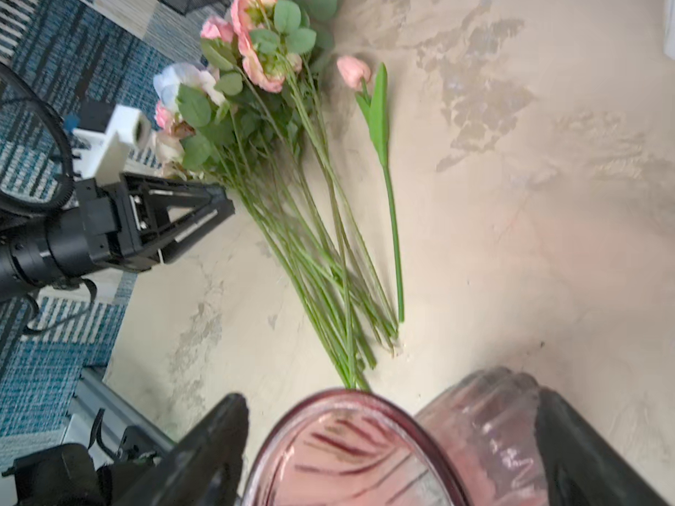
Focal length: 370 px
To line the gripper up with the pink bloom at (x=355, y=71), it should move 5.0 cm to the left and 2.4 cm up.
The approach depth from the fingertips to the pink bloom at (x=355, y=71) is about 43.4 cm.
